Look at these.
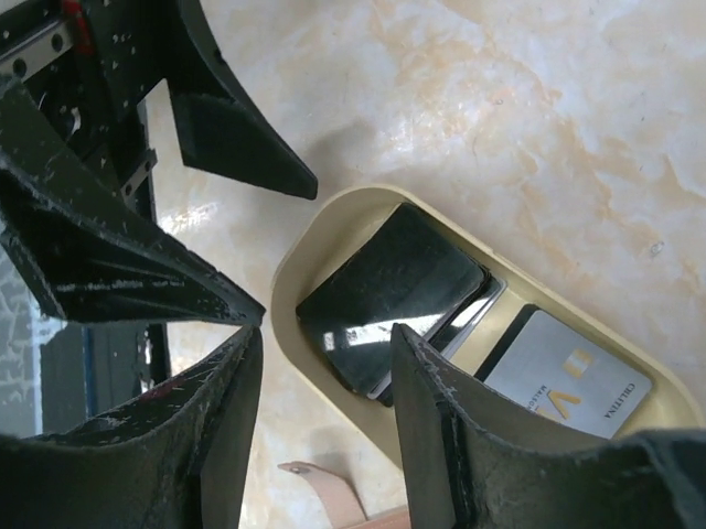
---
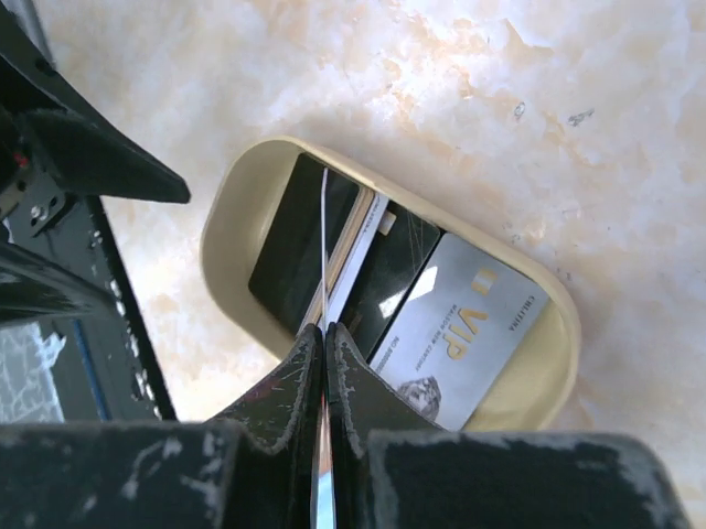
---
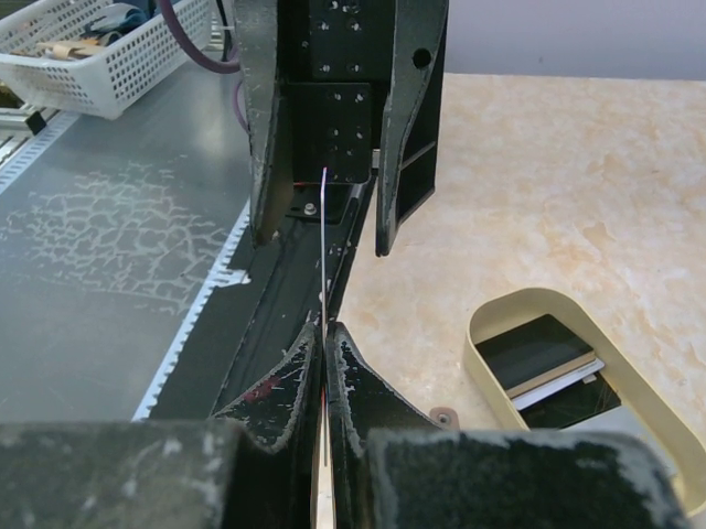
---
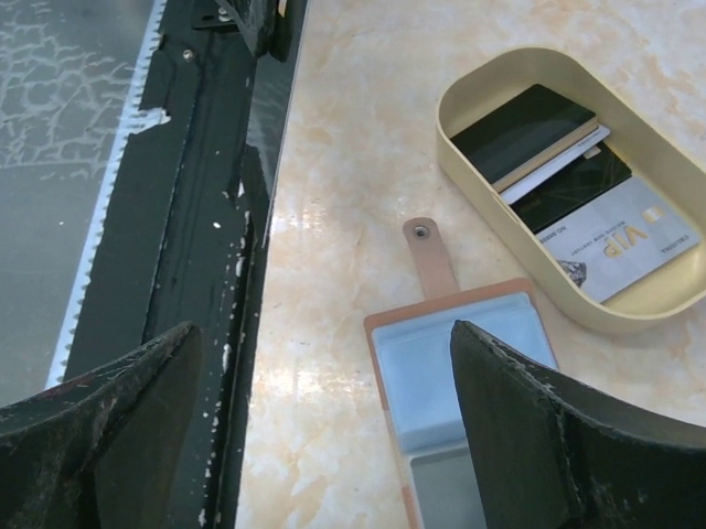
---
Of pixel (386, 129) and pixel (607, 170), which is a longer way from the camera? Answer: pixel (386, 129)
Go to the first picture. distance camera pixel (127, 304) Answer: about 19.2 cm
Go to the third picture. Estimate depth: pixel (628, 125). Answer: about 62.2 cm
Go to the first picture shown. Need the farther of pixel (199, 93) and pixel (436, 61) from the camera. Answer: pixel (436, 61)
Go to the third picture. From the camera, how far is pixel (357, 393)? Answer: about 9.0 cm
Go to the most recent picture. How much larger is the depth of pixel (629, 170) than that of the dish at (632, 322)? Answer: about 5.8 cm
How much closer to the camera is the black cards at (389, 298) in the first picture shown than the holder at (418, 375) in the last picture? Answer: 3.6 cm
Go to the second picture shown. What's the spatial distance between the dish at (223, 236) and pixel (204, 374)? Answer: about 11.3 cm
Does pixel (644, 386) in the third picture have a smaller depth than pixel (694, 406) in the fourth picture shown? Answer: no
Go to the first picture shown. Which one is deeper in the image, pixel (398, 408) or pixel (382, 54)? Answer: pixel (382, 54)
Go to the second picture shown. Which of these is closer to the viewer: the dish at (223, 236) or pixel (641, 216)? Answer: pixel (641, 216)
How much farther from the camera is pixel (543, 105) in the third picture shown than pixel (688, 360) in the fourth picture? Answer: 39.5 cm
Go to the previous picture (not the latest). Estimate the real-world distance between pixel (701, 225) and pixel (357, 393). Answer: about 54.8 cm
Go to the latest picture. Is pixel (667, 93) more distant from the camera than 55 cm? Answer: no
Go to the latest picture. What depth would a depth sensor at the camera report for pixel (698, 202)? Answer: about 27.7 cm
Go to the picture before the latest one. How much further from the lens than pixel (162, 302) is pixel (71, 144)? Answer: about 19.9 cm
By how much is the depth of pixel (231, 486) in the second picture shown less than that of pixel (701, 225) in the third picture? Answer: 46.6 cm
